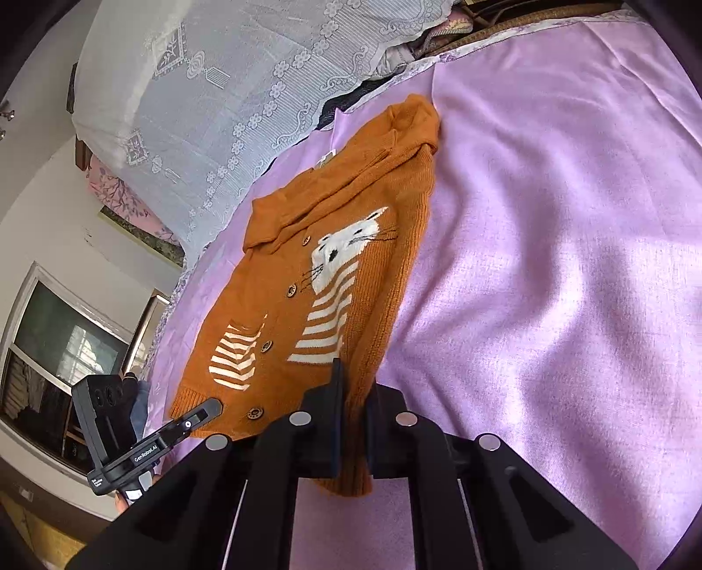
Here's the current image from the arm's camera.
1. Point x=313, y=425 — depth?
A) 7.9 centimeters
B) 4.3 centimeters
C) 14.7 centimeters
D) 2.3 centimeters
A
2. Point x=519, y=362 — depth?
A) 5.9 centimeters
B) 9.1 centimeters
B
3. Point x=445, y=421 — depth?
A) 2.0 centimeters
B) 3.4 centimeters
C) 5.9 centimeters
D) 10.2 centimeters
D
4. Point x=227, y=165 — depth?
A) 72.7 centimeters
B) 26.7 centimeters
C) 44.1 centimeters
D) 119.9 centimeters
A
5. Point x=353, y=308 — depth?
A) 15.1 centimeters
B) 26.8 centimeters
A
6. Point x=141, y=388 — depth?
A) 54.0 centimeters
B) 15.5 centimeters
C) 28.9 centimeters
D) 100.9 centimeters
A
